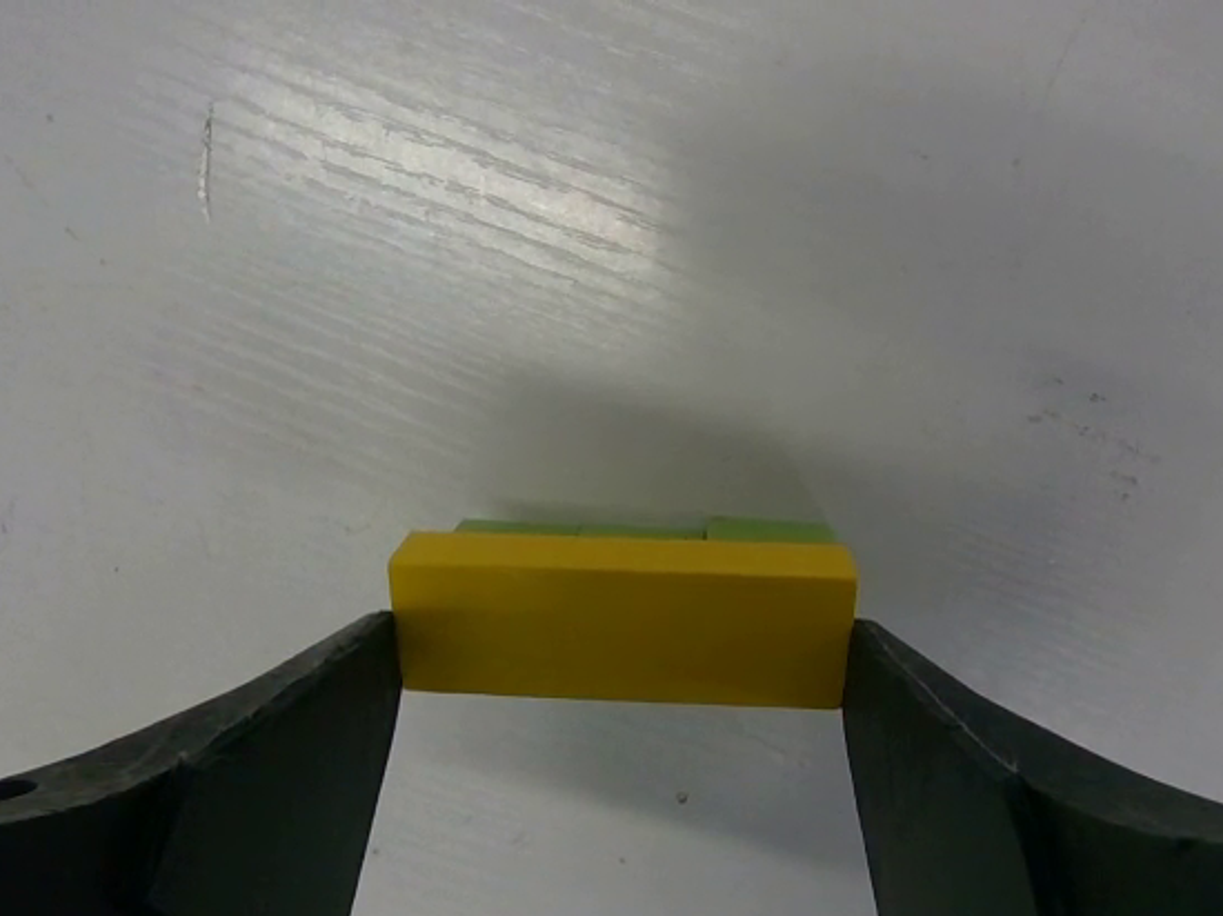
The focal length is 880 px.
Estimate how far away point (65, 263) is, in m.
0.168
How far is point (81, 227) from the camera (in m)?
0.166
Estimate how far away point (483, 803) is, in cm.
20.1
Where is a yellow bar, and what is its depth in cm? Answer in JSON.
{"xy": [503, 612], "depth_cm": 14.1}
